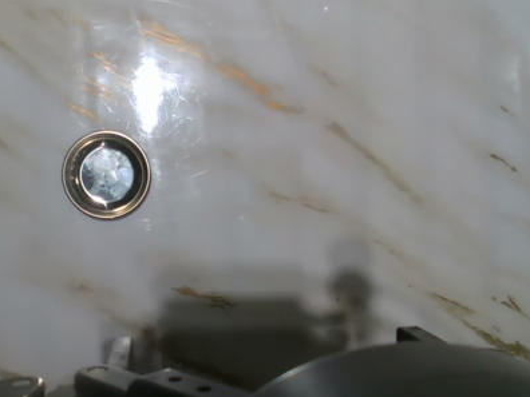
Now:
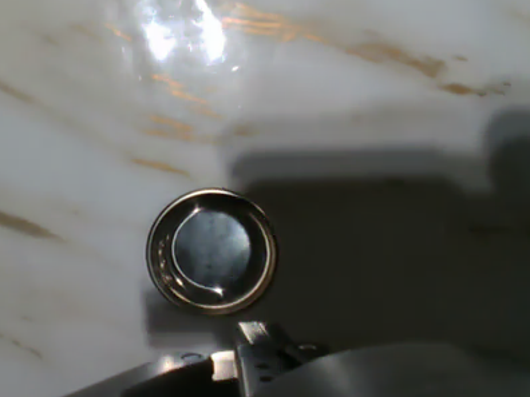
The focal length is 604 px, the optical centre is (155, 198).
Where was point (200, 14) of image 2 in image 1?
[131, 22]
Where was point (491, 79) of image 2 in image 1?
[295, 103]
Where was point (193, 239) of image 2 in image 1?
[96, 165]
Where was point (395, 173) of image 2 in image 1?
[230, 148]
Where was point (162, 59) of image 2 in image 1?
[101, 44]
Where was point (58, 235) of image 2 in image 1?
[5, 143]
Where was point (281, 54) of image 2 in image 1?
[176, 59]
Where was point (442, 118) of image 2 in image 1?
[263, 120]
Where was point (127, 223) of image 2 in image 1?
[54, 145]
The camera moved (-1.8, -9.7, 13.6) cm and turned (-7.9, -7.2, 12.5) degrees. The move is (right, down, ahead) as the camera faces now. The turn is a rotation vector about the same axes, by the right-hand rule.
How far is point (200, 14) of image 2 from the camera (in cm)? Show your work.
In image 1: (131, 22)
Lens distortion: small
With the camera's turn undone = (131, 22) rotated by (7.9, 7.2, -12.5) degrees = (158, -70)
Disparity in y = -70 - 14 = -84 px
Pixels from centre = -70 - 198 = -268 px
Depth = (focal length × move down - pixels from centre × move ahead) / disparity = (604 × (-9.7) - (-268) × 13.6) / (-84) = (-5858.8 - (-3644.8)) / (-84) = -2214 / (-84) = 26.4 cm
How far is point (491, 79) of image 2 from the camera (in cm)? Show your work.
In image 1: (295, 103)
Lens distortion: small
With the camera's turn undone = (295, 103) rotated by (7.9, 7.2, -12.5) degrees = (348, -29)
Disparity in x = 348 - 491 = -143 px
Pixels from centre = 348 - 155 = 193 px
Depth = (focal length × move right - pixels from centre × move ahead) / disparity = (604 × (-1.8) - 193 × 13.6) / (-143) = (-1087.2 - 2624.8) / (-143) = -3712 / (-143) = 26.0 cm
